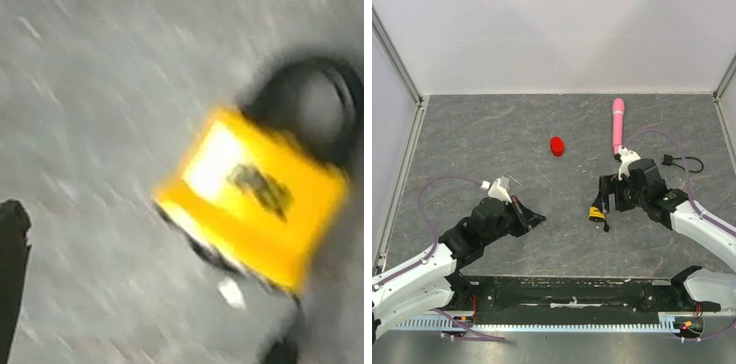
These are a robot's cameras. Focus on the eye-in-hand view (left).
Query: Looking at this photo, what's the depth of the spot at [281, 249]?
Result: 222 mm
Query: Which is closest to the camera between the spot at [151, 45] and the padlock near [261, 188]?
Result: the padlock near [261, 188]
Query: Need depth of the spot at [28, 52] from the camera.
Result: 277 mm
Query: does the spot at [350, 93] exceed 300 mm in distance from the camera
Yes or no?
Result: no
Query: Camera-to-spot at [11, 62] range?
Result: 280 mm
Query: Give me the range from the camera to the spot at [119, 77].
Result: 264 mm
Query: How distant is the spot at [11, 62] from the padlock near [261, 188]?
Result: 108 mm
